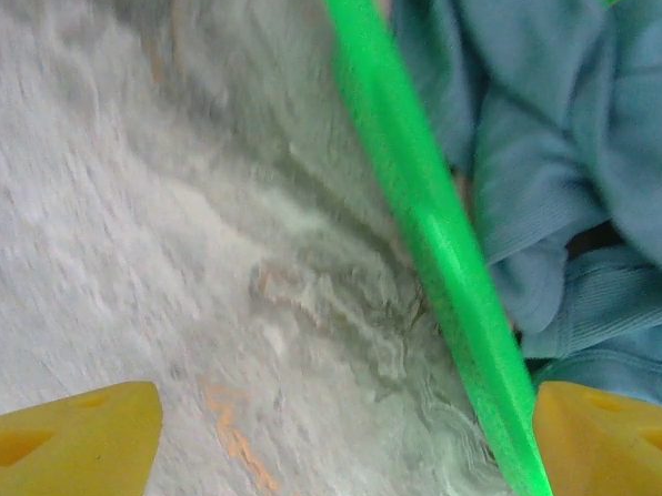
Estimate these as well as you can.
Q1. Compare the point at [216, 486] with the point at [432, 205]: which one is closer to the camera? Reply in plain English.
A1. The point at [432, 205] is closer to the camera.

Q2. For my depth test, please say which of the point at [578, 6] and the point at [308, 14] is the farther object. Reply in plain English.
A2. The point at [308, 14] lies farther out.

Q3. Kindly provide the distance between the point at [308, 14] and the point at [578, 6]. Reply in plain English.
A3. Best guess: 130 mm.

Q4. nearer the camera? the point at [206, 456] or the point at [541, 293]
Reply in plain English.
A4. Should be the point at [541, 293].

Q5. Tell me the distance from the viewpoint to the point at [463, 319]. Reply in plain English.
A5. Its depth is about 151 mm.

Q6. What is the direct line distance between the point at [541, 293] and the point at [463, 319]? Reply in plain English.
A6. Close to 48 mm.

